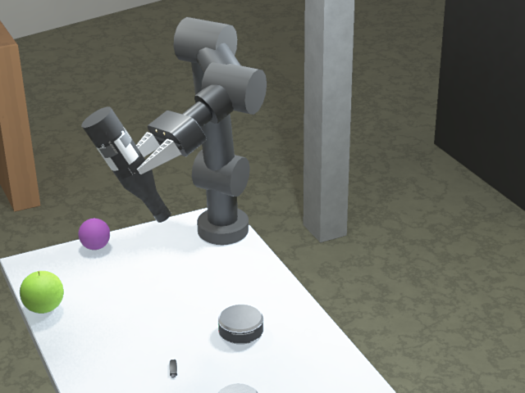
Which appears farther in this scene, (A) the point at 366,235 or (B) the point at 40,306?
(A) the point at 366,235

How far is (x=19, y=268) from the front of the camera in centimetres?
212.9

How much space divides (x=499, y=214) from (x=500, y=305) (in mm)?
549

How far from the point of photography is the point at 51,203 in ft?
12.260

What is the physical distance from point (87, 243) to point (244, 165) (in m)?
0.364

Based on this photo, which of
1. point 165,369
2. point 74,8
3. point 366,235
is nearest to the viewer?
point 165,369

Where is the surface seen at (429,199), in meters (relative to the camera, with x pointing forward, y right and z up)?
(3.727, 0.601, -0.010)

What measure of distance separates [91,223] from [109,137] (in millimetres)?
412

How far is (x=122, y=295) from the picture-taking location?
2040 mm

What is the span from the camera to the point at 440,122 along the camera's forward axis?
4.015m

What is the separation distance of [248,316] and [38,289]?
40.0 cm

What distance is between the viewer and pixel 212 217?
2191 mm

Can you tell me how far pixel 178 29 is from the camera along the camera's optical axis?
1962 mm

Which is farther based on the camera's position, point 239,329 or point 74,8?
point 74,8

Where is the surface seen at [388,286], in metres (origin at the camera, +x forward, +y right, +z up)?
(3.264, 0.397, -0.283)

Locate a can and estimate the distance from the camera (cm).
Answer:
(240, 324), 189.8 cm

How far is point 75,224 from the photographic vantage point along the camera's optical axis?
3608mm

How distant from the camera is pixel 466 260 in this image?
11.096 ft
